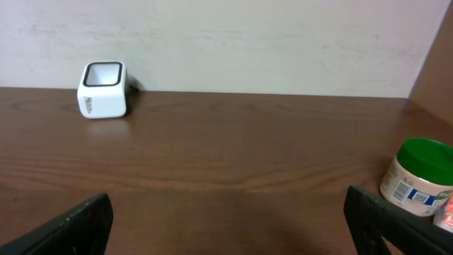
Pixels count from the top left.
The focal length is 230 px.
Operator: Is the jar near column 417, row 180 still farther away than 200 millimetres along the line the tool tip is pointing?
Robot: no
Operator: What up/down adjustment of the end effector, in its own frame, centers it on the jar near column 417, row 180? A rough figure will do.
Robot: down by 98 millimetres
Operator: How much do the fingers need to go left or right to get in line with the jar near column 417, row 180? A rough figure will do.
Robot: right by 227 millimetres
